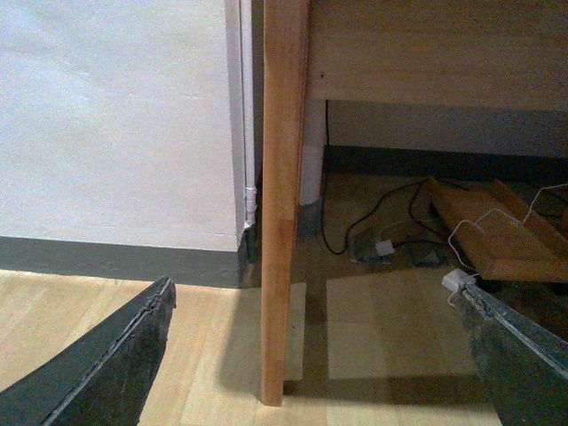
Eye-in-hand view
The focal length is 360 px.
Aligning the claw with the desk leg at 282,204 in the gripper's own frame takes 10 millimetres to the left and 124 millimetres down.
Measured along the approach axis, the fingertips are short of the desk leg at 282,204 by 289 millimetres.
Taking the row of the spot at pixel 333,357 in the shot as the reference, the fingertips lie above it.
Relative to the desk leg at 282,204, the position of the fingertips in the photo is lower.
